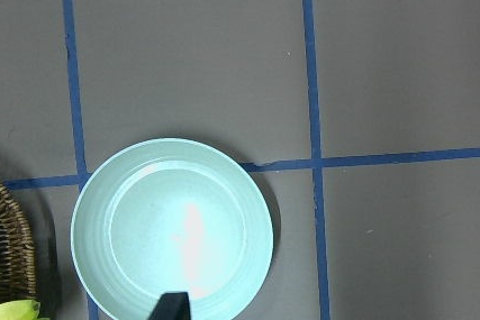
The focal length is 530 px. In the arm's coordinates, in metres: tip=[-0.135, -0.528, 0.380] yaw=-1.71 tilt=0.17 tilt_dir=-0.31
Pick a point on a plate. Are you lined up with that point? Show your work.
Plate: at (170, 218)
Going straight down, the gripper lands at: (319, 198)
Offset right in the picture ≈ -0.151 m
Offset up in the picture ≈ -0.017 m
Picture right, in the arm's axes = (cos(yaw), sin(yaw)) = (cos(-1.71), sin(-1.71)) = (-0.139, -0.990)
Picture up, in the arm's axes = (-sin(yaw), cos(yaw)) = (0.990, -0.139)
Move = offset right × picture right + offset up × picture up = -0.151 × (-0.139, -0.990) + (-0.017) × (0.990, -0.139) = (0.004, 0.152) m
New position = tip + move = (-0.135, -0.528) + (0.004, 0.152) = (-0.131, -0.376) m
Distance to move = √(0.004² + 0.152²) = 0.152 m
Lined up (within 0.02 m)? 0.152 ≥ 0.02, so no
